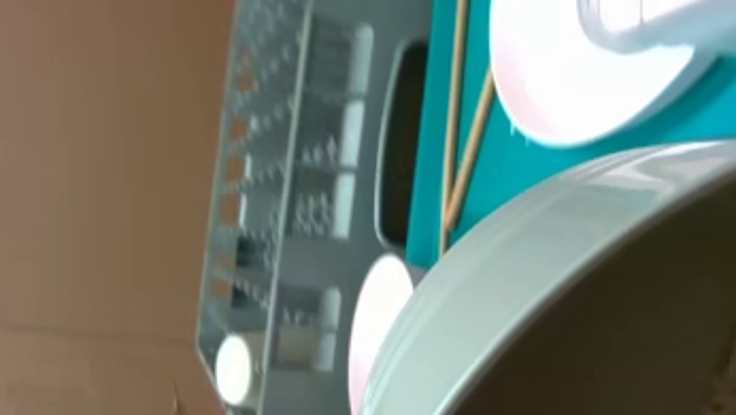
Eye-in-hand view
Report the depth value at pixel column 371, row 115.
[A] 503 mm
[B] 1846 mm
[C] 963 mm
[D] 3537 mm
A
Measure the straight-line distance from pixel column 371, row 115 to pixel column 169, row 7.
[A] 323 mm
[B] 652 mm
B
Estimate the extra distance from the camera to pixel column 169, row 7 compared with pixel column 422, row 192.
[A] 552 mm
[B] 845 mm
A
